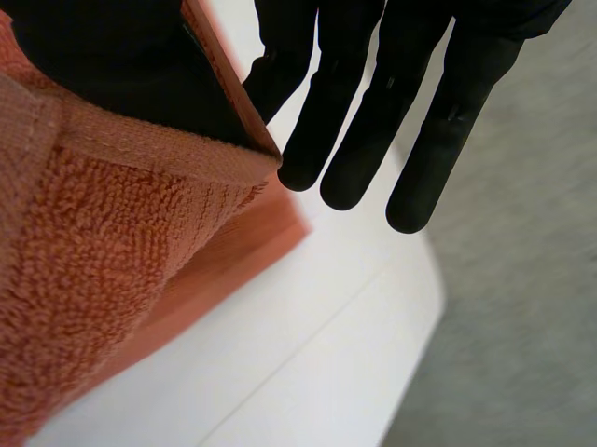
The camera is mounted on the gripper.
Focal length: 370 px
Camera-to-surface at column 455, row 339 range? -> About 634 mm
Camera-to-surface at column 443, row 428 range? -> About 688 mm
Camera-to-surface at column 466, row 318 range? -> About 616 mm
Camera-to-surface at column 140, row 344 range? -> About 180 mm
